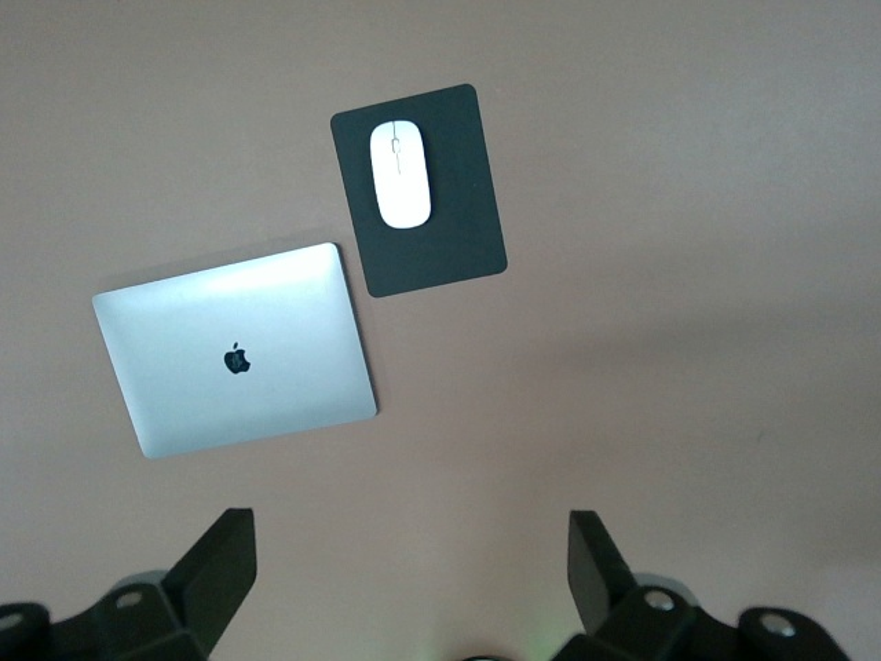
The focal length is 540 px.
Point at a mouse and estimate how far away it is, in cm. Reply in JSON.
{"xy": [395, 141], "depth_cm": 57.3}
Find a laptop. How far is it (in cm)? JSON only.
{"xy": [242, 351], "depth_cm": 63.5}
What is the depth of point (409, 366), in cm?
64.0
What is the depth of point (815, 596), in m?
0.681
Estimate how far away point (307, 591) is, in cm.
70.5
